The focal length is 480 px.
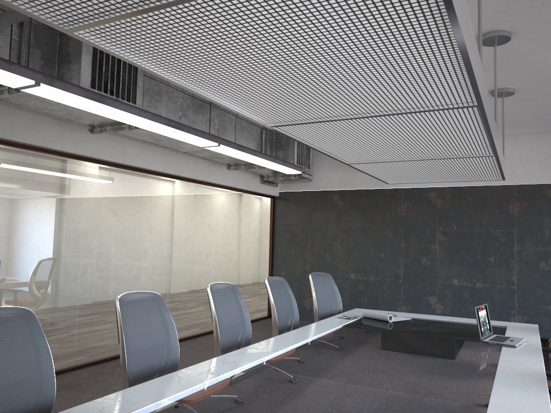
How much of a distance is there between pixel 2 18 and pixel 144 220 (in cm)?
329

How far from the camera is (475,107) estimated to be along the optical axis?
2761 millimetres

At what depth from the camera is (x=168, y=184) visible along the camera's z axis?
22.6 feet

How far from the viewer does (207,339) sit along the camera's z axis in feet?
24.0

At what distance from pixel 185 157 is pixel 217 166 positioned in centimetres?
83

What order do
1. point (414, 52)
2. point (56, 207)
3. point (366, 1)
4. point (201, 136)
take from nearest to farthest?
point (366, 1) < point (414, 52) < point (201, 136) < point (56, 207)

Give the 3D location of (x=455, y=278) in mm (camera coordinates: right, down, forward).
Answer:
(3030, 1218, 8033)

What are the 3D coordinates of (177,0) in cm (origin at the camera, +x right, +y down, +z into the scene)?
(-32, -68, 157)

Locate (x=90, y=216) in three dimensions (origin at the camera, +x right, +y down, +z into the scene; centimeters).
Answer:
(-219, 12, 565)

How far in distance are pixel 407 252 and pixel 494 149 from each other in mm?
4837

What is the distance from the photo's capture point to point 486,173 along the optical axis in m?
5.23

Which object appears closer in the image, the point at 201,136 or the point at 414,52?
the point at 414,52

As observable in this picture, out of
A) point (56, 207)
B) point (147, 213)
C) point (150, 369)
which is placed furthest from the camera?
point (147, 213)

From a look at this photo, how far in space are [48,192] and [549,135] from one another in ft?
23.8

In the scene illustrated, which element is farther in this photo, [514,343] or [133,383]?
[514,343]

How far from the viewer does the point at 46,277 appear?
5.12 m

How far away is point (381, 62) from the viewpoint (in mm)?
2112

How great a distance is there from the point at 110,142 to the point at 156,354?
350cm

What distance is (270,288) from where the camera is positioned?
4.54 metres

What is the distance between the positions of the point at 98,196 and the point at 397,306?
540 centimetres

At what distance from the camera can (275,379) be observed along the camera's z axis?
2.65 meters

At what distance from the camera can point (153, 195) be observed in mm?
6614

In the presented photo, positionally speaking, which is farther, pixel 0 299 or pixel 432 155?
pixel 0 299
